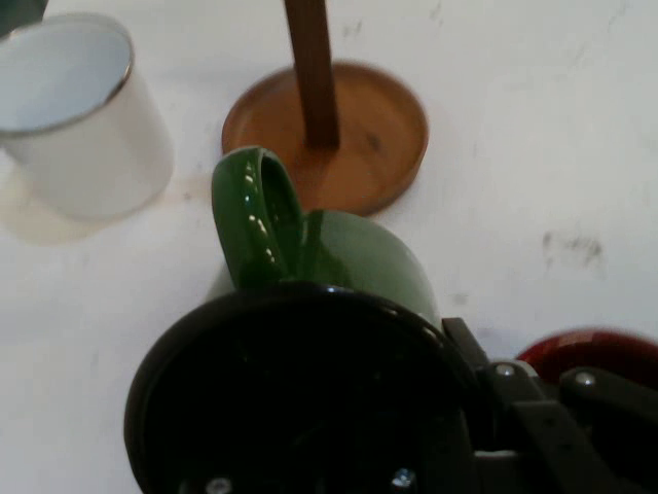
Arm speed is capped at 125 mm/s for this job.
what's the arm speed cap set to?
The arm speed cap is 125 mm/s.

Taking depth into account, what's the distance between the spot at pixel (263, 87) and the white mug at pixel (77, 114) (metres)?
0.162 m.

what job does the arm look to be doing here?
handling mugs near a wooden stand

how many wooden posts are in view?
one

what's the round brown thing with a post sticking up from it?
base of a wooden stand

